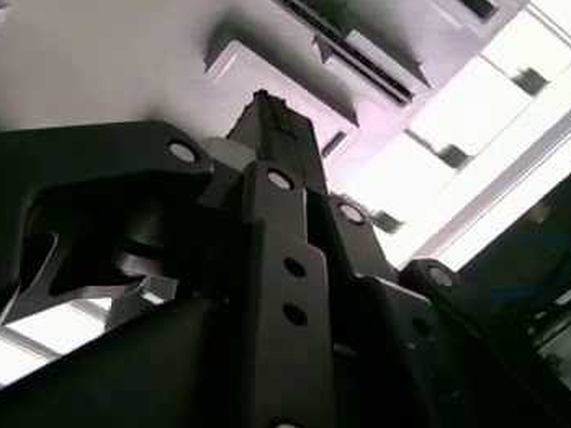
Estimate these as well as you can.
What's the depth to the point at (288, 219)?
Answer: The depth is 0.114 meters.
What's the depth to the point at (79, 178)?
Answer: The depth is 0.096 meters.
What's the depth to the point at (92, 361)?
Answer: The depth is 0.073 meters.
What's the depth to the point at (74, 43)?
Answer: The depth is 0.221 meters.
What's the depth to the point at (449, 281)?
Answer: The depth is 0.128 meters.
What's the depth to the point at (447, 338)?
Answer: The depth is 0.100 meters.
